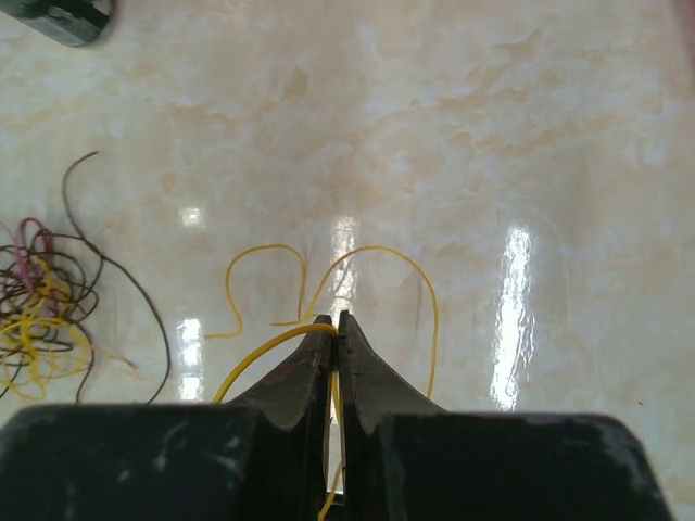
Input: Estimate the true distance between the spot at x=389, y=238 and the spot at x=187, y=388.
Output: Approximately 18.3 cm.
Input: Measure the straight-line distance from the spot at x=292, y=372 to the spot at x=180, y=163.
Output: Approximately 24.6 cm.
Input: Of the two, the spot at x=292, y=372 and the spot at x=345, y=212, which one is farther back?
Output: The spot at x=345, y=212.
